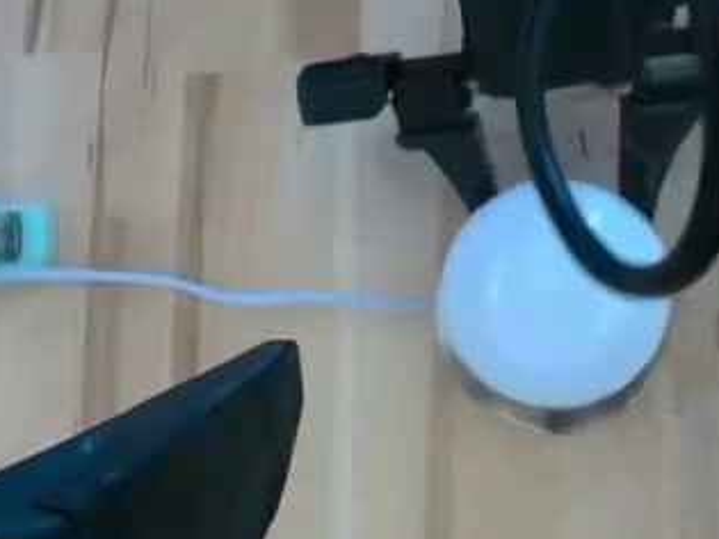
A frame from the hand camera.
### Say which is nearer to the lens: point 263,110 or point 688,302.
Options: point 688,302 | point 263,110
point 688,302

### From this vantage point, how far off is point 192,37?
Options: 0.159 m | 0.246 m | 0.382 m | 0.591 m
0.382 m

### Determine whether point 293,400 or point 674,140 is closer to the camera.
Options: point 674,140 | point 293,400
point 293,400

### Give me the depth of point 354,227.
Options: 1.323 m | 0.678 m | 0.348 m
0.348 m

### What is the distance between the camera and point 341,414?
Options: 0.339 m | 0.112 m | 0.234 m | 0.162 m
0.339 m

